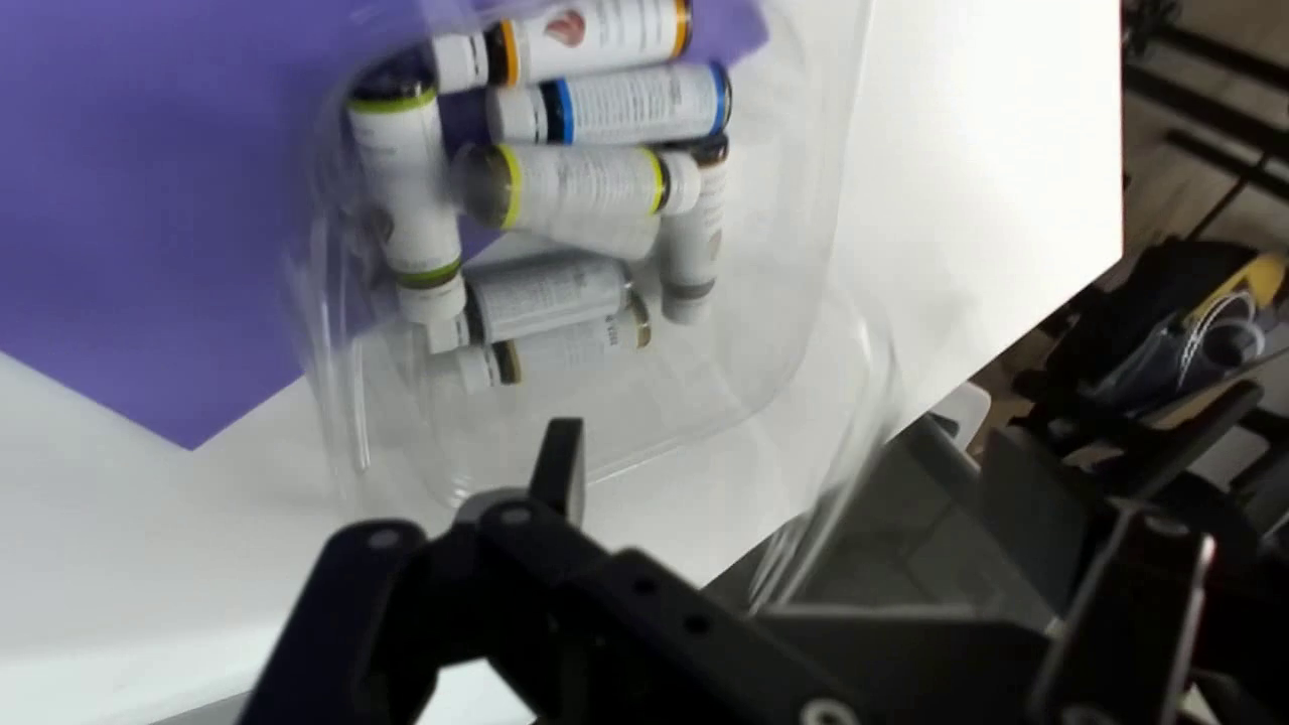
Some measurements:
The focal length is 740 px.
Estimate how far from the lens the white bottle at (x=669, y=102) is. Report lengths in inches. 8.8
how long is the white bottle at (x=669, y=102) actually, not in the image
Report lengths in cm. 7.6
